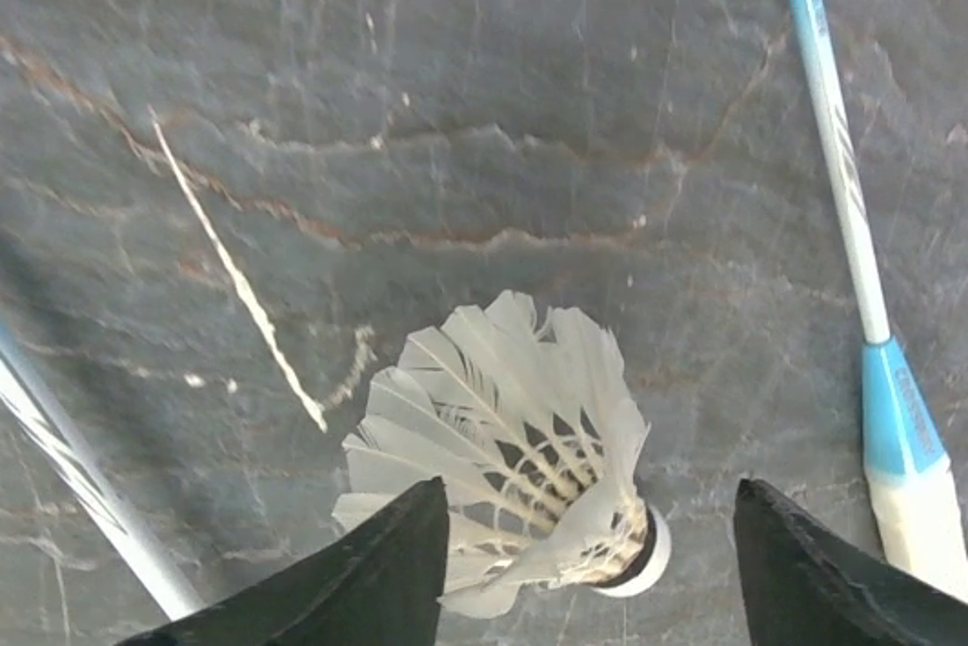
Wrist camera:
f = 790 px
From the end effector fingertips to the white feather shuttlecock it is two centimetres.
